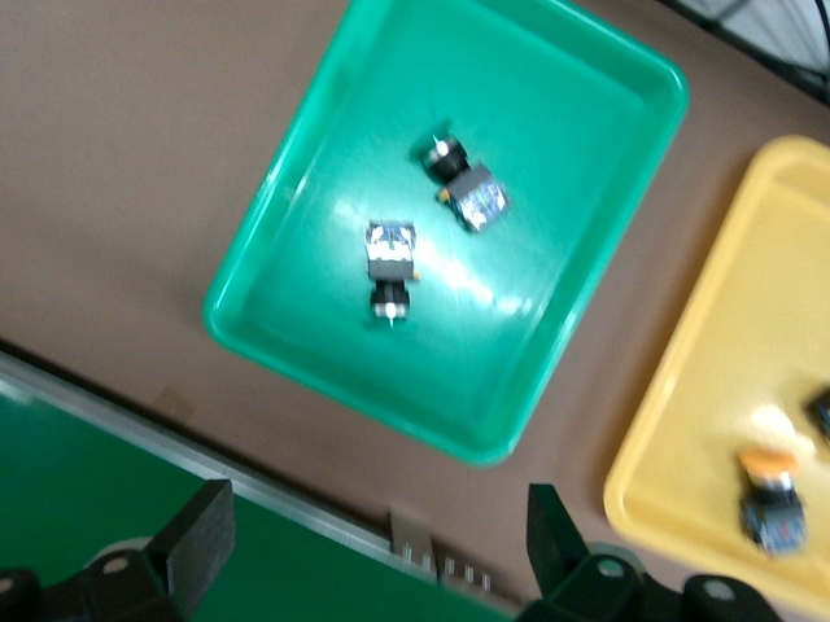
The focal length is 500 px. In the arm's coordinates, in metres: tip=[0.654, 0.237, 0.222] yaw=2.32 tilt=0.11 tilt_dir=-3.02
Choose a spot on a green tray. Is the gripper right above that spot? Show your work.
Green tray: at (568, 109)
Where the gripper would land: (383, 381)
Gap right in the image ≈ 0.146 m
Gap up in the image ≈ 0.211 m
Image right, in the arm's axes = (cos(yaw), sin(yaw)) = (cos(2.32), sin(2.32)) = (-0.681, 0.732)
Image up, in the arm's axes = (-sin(yaw), cos(yaw)) = (-0.732, -0.681)
Move = gap right × image right + gap up × image up = 0.146 × (-0.681, 0.732) + 0.211 × (-0.732, -0.681) = (-0.254, -0.037) m
Goal = tip + move = (0.654, 0.237) + (-0.254, -0.037) = (0.400, 0.200) m
Length of the move = √((-0.254)² + (-0.037)²) = 0.257 m
Lined up (within 0.02 m)? 0.257 ≥ 0.02, so no
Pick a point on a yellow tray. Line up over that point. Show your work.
Yellow tray: at (747, 355)
Where the gripper would land: (383, 381)
Gap right in the image ≈ 0.301 m
Gap up in the image ≈ 0.015 m
Image right, in the arm's axes = (cos(yaw), sin(yaw)) = (cos(2.32), sin(2.32)) = (-0.681, 0.732)
Image up, in the arm's axes = (-sin(yaw), cos(yaw)) = (-0.732, -0.681)
Move = gap right × image right + gap up × image up = 0.301 × (-0.681, 0.732) + 0.015 × (-0.732, -0.681) = (-0.216, 0.210) m
Goal = tip + move = (0.654, 0.237) + (-0.216, 0.210) = (0.438, 0.447) m
Length of the move = √((-0.216)² + 0.210²) = 0.301 m
Lined up before moving (within 0.02 m)? 0.301 ≥ 0.02, so no
